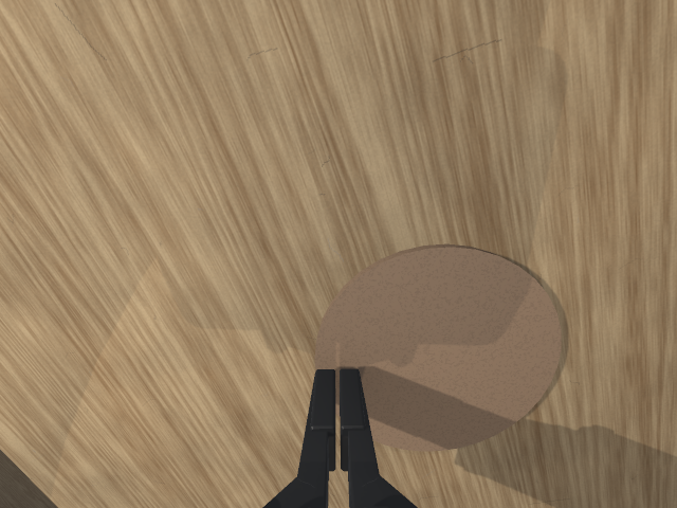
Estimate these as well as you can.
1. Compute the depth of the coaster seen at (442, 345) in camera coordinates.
about 3.9 in
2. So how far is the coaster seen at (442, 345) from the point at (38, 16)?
about 6.6 in
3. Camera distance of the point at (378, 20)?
about 2.9 in
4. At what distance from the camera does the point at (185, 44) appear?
about 3.0 in
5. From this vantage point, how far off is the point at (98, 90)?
about 3.1 in
